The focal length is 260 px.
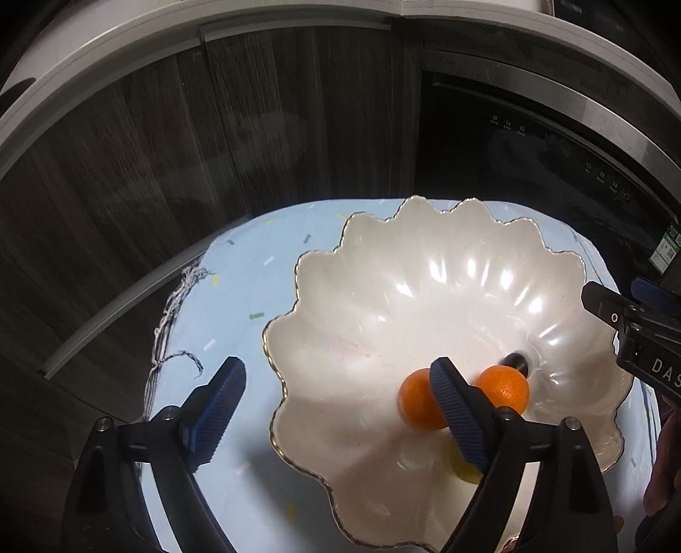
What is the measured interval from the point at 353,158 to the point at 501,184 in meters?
0.31

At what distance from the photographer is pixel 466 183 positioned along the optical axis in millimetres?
475

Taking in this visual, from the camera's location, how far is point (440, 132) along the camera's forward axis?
0.44m

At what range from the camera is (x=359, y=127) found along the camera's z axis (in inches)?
17.61

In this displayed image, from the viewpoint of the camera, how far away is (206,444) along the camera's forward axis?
0.07 m

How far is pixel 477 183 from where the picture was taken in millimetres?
453

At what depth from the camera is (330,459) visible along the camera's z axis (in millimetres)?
125

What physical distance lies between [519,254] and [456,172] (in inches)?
14.21

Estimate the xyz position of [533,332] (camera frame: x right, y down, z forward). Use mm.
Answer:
(186, 41, 193)

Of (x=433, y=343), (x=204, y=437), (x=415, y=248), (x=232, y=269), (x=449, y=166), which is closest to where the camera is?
(x=204, y=437)

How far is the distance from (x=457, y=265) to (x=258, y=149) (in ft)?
1.12

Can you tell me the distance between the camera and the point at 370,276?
22.1 centimetres

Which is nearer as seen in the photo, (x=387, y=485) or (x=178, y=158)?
(x=387, y=485)

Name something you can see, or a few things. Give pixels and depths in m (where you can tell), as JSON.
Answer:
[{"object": "dark round fruit", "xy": [517, 362]}, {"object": "white scalloped bowl", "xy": [383, 298], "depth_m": 0.224}, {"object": "light blue cloth", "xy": [238, 298], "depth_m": 0.252}]

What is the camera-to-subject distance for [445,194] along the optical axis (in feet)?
1.78

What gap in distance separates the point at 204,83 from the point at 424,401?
430 mm

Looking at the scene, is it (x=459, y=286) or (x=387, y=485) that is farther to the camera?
(x=459, y=286)

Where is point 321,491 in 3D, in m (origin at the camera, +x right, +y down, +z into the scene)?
(-0.011, 0.141, 0.142)
